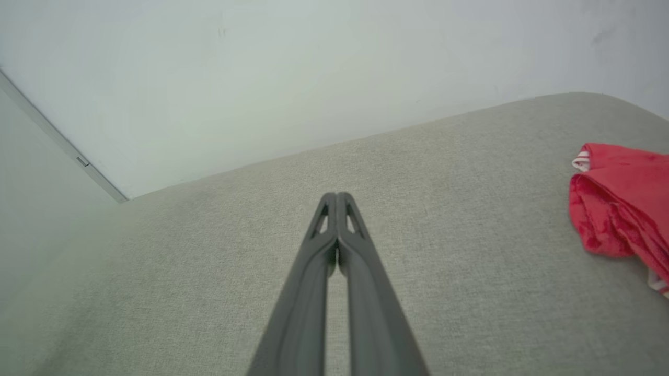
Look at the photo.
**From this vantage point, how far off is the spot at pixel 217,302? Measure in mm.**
273 mm from the camera.

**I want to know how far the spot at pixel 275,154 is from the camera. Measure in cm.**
The depth is 72.7 cm.

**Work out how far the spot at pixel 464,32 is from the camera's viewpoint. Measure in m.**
Its depth is about 0.509 m.

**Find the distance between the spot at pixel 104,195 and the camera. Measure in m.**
It's about 0.864 m away.

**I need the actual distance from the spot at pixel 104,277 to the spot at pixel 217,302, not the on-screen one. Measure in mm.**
Approximately 247 mm.

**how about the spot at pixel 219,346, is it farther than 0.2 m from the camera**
Yes.

